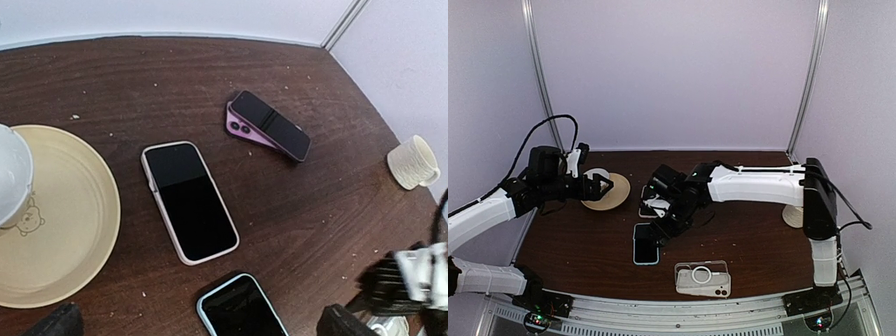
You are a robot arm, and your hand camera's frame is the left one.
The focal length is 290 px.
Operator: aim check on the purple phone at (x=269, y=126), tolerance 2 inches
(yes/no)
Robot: No
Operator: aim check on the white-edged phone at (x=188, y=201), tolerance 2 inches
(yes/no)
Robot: No
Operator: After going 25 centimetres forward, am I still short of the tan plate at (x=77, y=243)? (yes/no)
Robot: No
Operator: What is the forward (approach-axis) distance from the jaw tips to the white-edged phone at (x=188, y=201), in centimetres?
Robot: Roughly 23.2 centimetres ahead of the tips.
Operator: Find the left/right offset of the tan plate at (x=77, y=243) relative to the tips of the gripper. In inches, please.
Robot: Approximately 4.9 inches left.
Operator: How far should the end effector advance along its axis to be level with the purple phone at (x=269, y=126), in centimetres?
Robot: About 38.2 centimetres, forward only.
